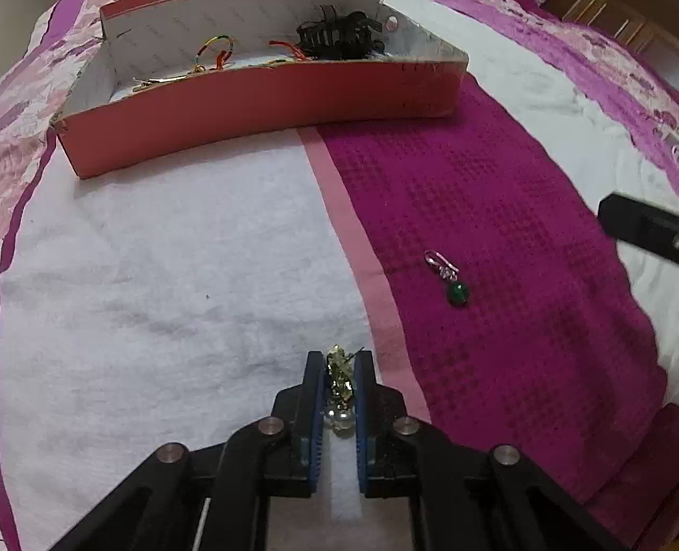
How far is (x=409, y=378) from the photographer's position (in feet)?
0.38

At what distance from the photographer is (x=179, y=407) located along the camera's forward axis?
0.10 metres

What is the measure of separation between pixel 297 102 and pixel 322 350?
0.457 feet

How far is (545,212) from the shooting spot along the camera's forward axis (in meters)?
0.17

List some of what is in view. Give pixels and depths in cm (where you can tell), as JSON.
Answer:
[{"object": "wooden headboard", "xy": [661, 52]}, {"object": "green-stone earring", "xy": [451, 280], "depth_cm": 13.5}, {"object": "red box", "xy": [258, 100], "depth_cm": 15.8}]

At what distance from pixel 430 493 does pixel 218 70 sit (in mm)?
186

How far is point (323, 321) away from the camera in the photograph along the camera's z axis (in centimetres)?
12.3

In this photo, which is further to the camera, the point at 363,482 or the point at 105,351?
the point at 105,351

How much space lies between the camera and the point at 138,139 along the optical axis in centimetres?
14.7

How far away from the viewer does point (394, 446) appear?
7.3 centimetres

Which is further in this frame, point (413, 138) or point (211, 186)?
point (413, 138)

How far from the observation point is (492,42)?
376mm

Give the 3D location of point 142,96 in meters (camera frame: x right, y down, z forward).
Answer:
(-0.100, -0.093, 0.125)

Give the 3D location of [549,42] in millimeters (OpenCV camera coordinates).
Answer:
(530, -594, 532)

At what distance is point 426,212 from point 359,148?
5.7 cm

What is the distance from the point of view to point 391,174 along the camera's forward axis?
16.9 cm

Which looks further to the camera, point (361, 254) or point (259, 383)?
point (361, 254)

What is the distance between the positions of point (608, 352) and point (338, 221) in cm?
16.2
